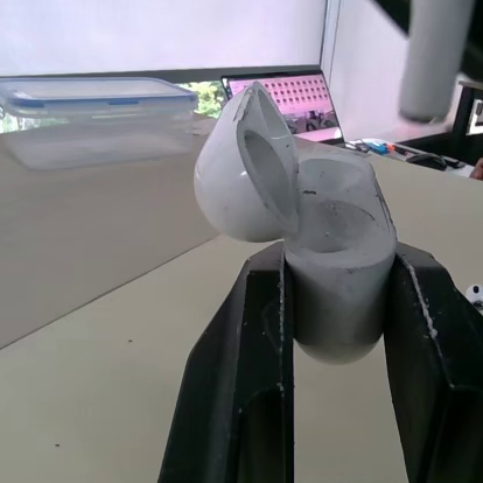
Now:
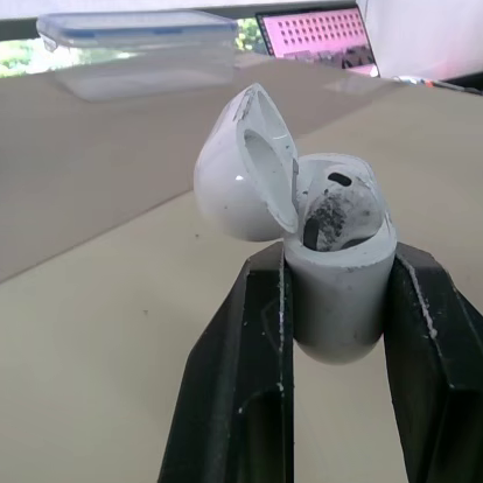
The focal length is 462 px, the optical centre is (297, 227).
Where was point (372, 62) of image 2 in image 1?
[336, 125]
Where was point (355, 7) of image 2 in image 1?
[319, 73]
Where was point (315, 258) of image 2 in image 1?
moved
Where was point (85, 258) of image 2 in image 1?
[1, 369]
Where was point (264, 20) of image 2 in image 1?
[229, 83]
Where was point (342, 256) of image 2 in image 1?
moved
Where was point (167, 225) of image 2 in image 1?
[101, 325]
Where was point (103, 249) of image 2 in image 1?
[23, 356]
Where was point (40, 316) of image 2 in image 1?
out of view
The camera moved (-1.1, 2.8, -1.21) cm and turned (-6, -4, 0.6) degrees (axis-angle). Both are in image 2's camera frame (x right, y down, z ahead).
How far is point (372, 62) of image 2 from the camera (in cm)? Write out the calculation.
Match in image 1: (336, 125)
Lens distortion: small
With the camera's turn undone = (336, 125) rotated by (6, 4, -0.6) degrees = (369, 71)
Shift in y = 71 - 62 = 9 px, too small to triangulate
Depth ≈ 112.8 cm
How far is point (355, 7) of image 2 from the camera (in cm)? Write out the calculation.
Match in image 1: (319, 73)
Lens distortion: small
With the camera's turn undone = (319, 73) rotated by (6, 4, -0.6) degrees = (351, 16)
Shift in y = 16 - 7 = 9 px, too small to triangulate
Depth ≈ 113.0 cm
